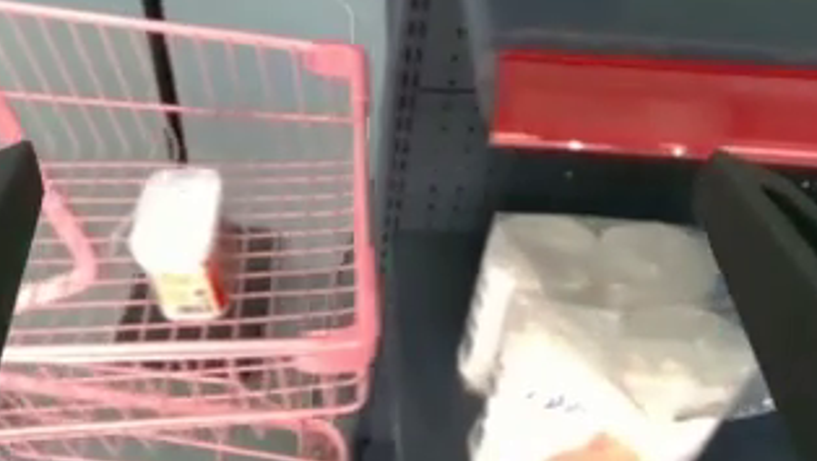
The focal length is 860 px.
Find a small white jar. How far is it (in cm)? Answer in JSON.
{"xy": [175, 240], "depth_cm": 62.8}
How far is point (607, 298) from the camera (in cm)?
60.0
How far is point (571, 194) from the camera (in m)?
0.823
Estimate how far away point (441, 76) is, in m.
0.737
